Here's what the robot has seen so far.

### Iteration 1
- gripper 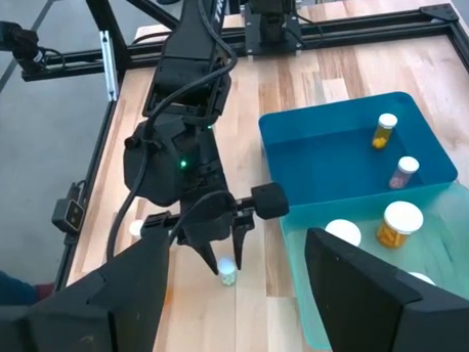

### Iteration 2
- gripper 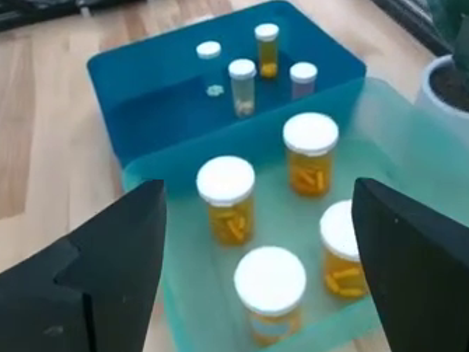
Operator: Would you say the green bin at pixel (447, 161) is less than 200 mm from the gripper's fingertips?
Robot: no
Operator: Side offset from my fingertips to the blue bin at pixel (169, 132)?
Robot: left: 62 mm
